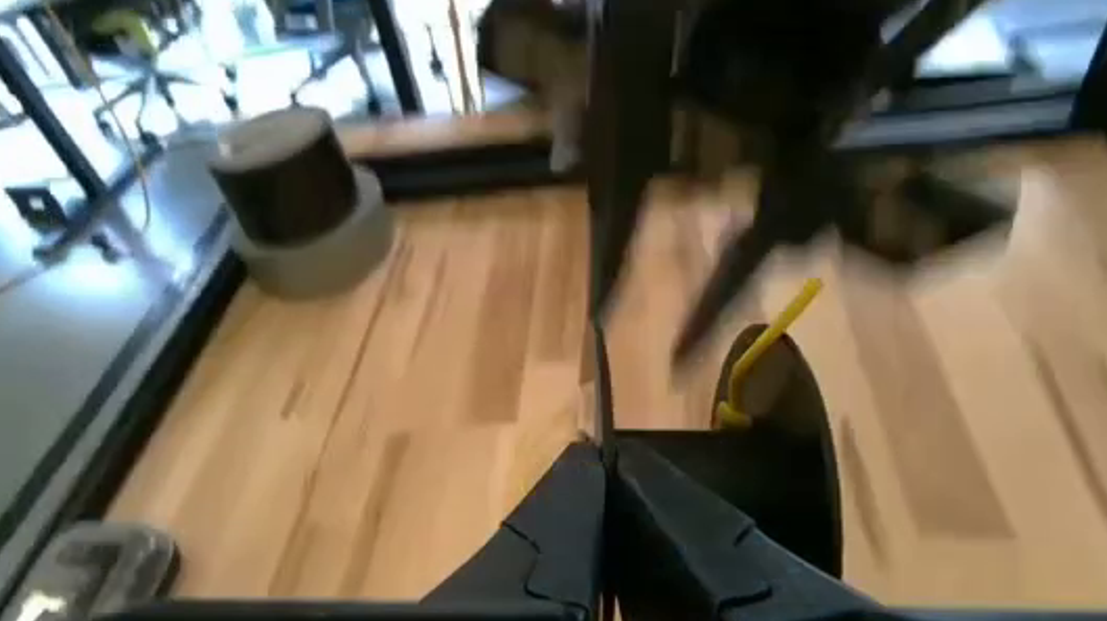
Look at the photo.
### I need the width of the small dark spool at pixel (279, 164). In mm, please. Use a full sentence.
From the image, the width of the small dark spool at pixel (279, 164) is estimated at 102mm.

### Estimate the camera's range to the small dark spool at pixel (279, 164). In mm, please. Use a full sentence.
Looking through the camera, the small dark spool at pixel (279, 164) is about 527mm away.

